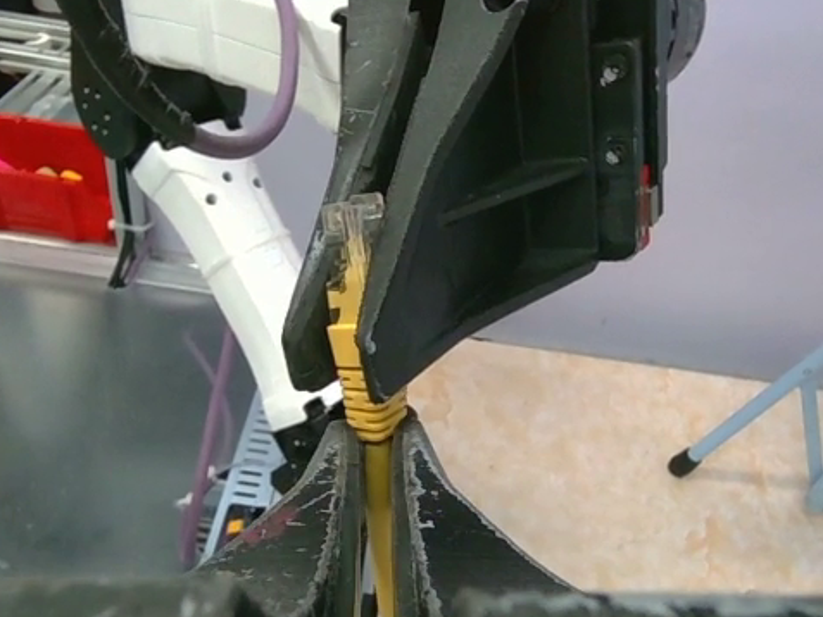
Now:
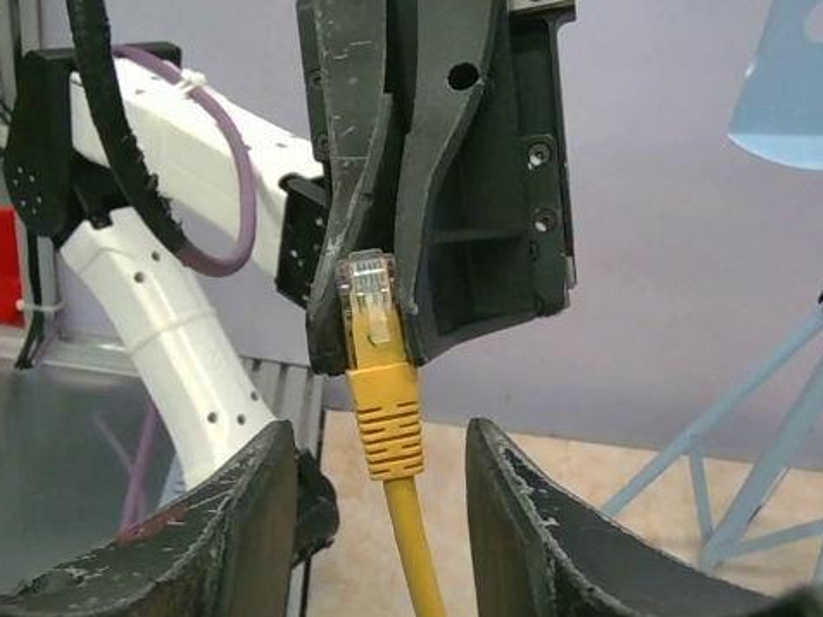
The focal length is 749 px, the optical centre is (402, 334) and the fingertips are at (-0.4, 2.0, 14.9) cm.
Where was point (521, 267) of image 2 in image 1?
[586, 207]
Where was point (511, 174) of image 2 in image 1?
[578, 95]
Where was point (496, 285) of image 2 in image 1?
[556, 227]
